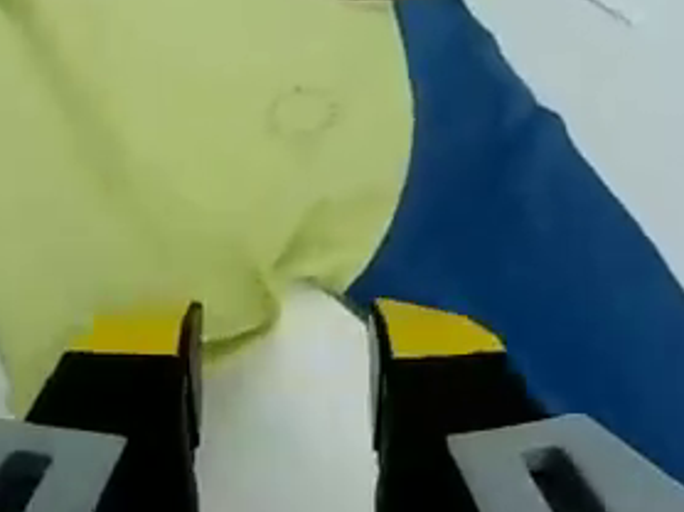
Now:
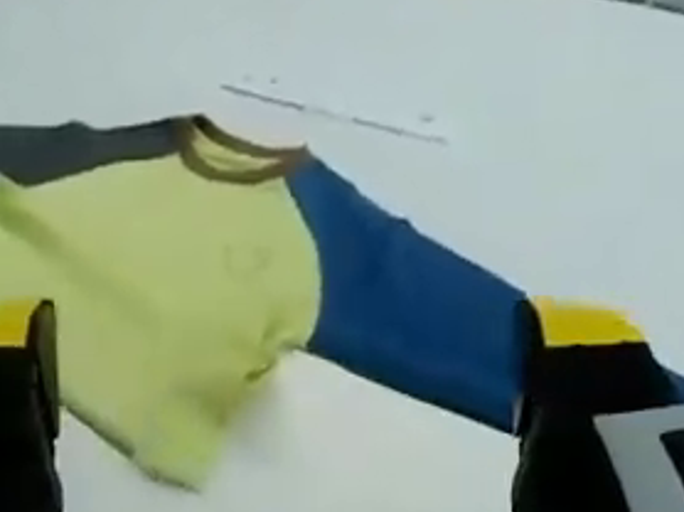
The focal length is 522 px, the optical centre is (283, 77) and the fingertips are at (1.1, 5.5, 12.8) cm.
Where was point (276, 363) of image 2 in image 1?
[280, 316]
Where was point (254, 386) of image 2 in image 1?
[237, 356]
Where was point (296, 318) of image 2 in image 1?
[346, 232]
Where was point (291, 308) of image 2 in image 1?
[342, 215]
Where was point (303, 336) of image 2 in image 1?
[354, 262]
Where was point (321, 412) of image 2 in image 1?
[337, 407]
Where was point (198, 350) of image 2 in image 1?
[169, 257]
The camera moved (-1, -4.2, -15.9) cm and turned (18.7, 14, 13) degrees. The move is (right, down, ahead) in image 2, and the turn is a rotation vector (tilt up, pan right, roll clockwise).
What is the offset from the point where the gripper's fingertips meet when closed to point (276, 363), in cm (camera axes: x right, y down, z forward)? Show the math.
In image 1: (280, 316)
Lens distortion: too large to triangulate
Estimated depth ~ 30.7 cm
Right of the camera ~ -0.4 cm
Down from the camera ~ 18.8 cm
Offset = (right, down, depth) - fingertips = (-0.4, 18.8, 30.7) - (1.1, 5.5, 12.8) = (-1.5, 13.3, 17.9) cm
Would closing now pinch that exact spot? no
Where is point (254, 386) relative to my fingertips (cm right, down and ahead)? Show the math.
In image 1: (237, 356)
Lens distortion: too large to triangulate
Estimated depth ~ 28.9 cm
Right of the camera ~ -1.8 cm
Down from the camera ~ 19.6 cm
Offset = (right, down, depth) - fingertips = (-1.8, 19.6, 28.9) - (1.1, 5.5, 12.8) = (-2.9, 14.1, 16.1) cm
Would closing now pinch that exact spot? no
